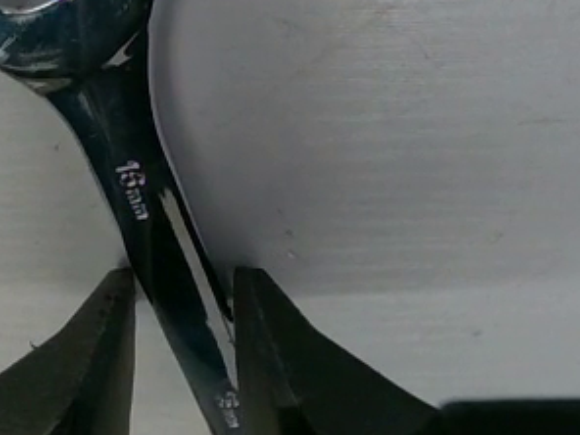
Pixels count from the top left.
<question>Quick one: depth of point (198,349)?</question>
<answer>0.152 meters</answer>
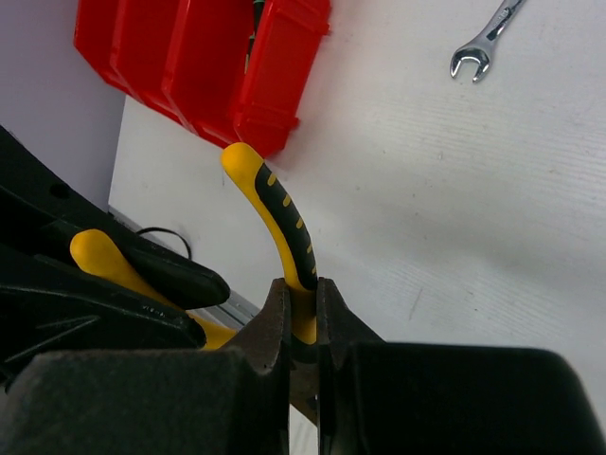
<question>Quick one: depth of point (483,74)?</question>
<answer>0.275 meters</answer>
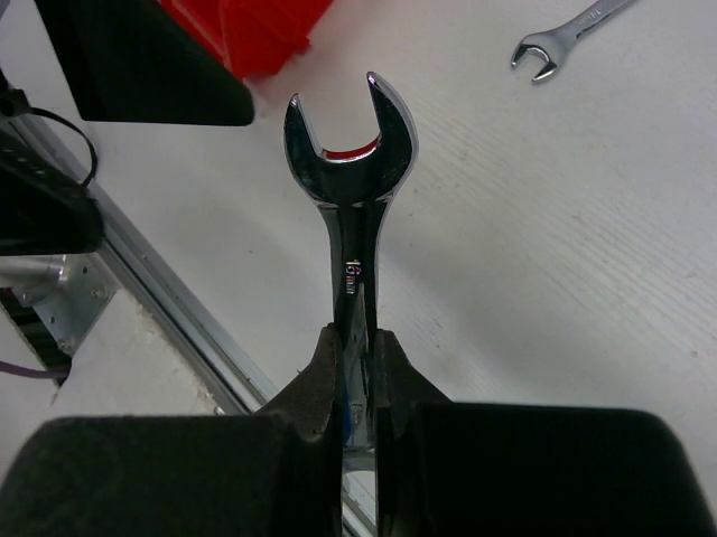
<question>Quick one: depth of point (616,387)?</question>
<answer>0.242 meters</answer>
